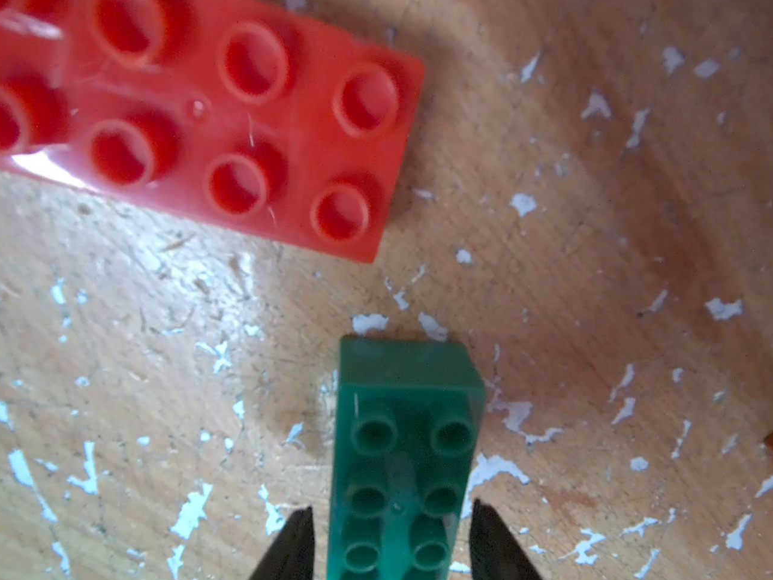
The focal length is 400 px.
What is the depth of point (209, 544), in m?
0.117
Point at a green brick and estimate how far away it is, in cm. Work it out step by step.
Position in the image: (411, 393)
Edges: (333, 476), (466, 484)
Span in pixels = sqrt((466 - 333)^2 + (484 - 476)^2) = 133 px
True span: about 2.9 cm
Depth = focal length * true span / span in pixels = 400 * 2.9 / 133 = 8.7 cm
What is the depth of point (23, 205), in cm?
8.0
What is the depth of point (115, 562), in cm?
11.6
